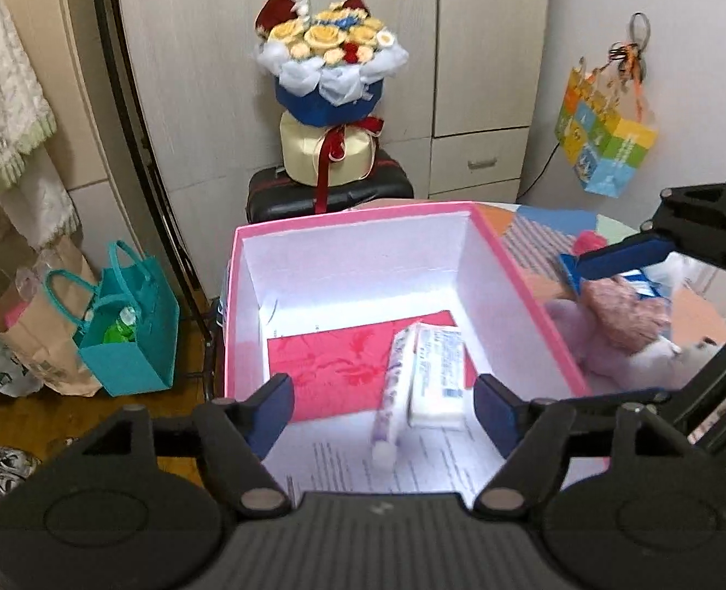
- measured distance the pink box at (523, 298) to the spot at (171, 140) (cm): 85.6
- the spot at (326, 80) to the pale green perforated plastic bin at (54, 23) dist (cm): Not in view.
